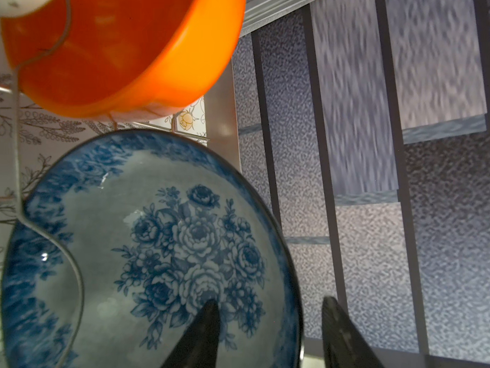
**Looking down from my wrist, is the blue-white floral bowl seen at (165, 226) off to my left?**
yep

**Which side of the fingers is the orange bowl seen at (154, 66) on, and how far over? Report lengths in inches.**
1.5 in left

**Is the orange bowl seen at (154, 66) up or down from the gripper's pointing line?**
up

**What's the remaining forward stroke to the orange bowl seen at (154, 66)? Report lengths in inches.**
0.7 in

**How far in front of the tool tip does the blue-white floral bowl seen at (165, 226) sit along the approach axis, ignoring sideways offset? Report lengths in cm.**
3.8 cm

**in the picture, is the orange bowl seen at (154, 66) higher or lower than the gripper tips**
higher

